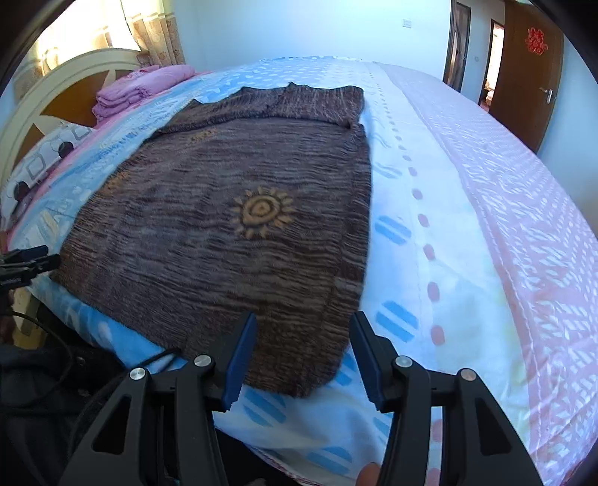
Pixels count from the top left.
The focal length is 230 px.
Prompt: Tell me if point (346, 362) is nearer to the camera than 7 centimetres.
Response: no

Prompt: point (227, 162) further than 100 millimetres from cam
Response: yes

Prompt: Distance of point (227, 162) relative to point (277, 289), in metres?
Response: The distance is about 0.169 metres.

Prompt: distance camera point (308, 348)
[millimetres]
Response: Estimated at 133 millimetres.

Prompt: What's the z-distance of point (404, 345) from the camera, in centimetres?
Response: Depth: 13.2 centimetres.

